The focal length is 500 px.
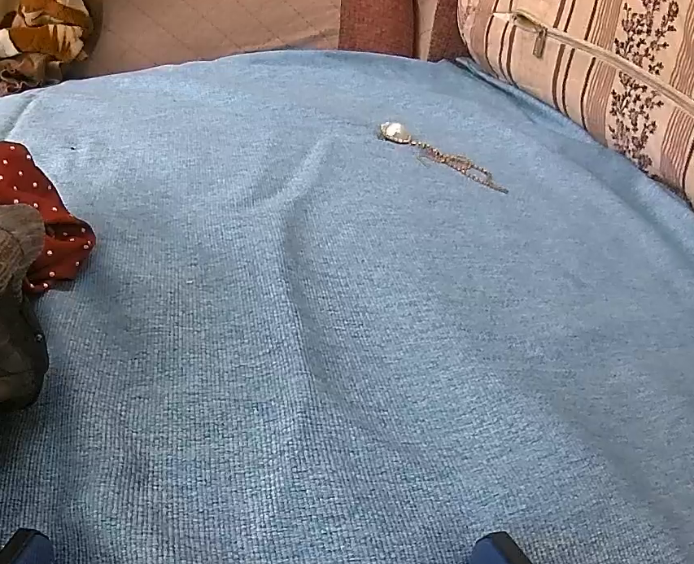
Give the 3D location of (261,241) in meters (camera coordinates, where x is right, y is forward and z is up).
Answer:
(-0.033, 0.194, 0.016)

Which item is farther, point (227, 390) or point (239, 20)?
point (239, 20)

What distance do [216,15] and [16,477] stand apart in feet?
1.579

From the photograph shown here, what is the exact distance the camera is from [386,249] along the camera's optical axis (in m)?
0.203

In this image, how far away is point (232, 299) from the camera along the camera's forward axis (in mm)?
164

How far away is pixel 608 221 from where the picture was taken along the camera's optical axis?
0.908 ft

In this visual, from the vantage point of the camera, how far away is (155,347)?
0.142 m

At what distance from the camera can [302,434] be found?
12.5 cm

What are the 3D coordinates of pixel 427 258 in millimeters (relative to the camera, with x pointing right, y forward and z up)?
(33, 203, 10)

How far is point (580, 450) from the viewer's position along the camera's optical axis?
136 mm

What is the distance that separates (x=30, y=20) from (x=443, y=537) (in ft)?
1.717

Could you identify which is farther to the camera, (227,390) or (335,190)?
(335,190)

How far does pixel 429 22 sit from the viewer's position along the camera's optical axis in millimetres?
548

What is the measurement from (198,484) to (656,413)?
0.527ft

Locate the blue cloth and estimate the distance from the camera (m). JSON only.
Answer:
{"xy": [312, 358], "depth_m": 0.148}

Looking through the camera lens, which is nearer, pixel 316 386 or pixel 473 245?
pixel 316 386

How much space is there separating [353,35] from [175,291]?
45.3cm

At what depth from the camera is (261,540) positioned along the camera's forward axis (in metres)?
0.099

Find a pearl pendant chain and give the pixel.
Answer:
[434, 150]
